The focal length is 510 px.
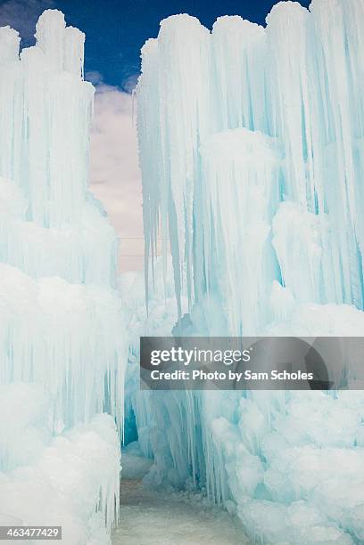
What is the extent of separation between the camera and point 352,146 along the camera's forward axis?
246 inches

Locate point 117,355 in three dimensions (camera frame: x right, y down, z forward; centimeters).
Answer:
(-78, 101, 618)

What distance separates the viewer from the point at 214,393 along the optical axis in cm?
693

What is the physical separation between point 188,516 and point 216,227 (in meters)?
3.81

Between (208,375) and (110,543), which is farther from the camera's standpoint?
(208,375)

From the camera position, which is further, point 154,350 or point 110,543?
point 154,350

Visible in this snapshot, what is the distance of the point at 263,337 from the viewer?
614 centimetres

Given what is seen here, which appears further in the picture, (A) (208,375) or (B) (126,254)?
(B) (126,254)

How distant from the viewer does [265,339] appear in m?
6.10

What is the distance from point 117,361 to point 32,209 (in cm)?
208

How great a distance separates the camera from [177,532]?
607cm

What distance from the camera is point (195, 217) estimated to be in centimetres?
720

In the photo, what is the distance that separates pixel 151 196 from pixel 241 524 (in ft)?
15.4

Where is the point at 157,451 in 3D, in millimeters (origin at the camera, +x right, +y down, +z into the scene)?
(-425, 3117, 8891)

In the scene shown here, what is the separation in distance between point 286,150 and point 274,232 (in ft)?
3.65

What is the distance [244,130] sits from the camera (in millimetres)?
6742

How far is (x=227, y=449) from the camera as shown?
20.5 feet

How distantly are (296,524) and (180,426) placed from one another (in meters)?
3.57

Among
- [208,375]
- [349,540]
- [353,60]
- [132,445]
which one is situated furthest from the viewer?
[132,445]

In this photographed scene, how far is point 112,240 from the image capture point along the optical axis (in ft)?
22.4

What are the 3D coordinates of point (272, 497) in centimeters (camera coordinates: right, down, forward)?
(99, 246, 560)

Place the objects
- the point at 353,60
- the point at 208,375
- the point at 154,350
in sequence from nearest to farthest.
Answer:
the point at 353,60 → the point at 208,375 → the point at 154,350

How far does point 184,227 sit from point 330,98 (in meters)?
2.52
